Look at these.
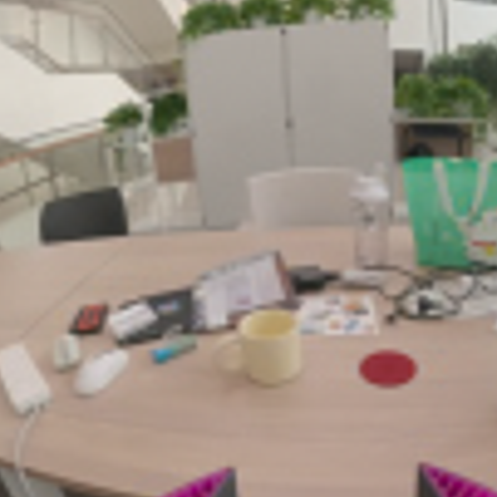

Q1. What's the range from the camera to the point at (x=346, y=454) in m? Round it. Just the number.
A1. 0.5

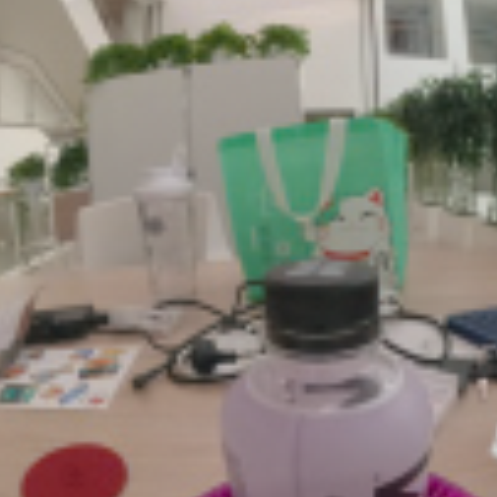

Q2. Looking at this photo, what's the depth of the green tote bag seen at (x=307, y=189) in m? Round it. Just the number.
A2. 0.6

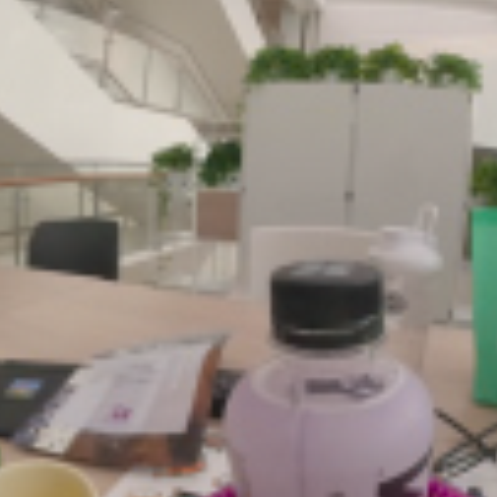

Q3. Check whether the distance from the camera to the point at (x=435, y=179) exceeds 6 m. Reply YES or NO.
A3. NO

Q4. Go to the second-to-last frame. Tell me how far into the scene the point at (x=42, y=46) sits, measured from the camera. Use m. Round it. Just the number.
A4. 5.0

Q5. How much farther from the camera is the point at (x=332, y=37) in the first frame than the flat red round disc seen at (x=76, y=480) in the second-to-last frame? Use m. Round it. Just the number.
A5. 2.7

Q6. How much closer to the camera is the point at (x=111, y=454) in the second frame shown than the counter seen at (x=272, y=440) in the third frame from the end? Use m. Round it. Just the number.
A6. 0.2

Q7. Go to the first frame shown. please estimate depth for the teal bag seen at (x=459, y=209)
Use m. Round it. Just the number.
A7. 0.9

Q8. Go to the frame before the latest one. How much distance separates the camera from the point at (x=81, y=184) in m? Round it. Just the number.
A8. 3.3

